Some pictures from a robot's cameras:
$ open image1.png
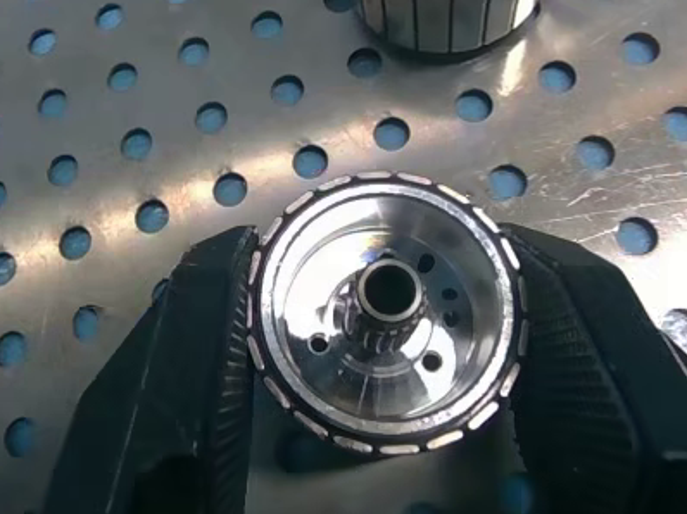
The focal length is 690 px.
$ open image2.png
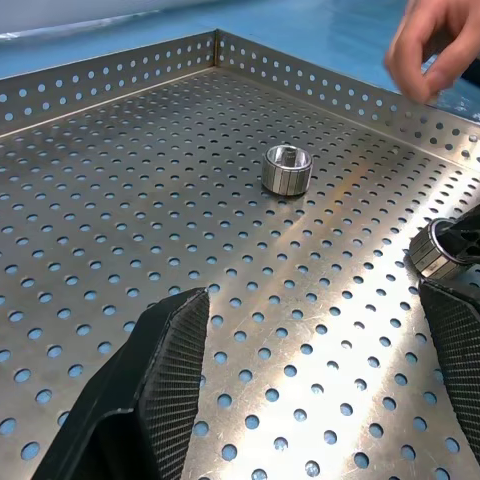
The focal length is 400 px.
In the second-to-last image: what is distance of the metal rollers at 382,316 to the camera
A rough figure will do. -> About 83 mm from the camera.
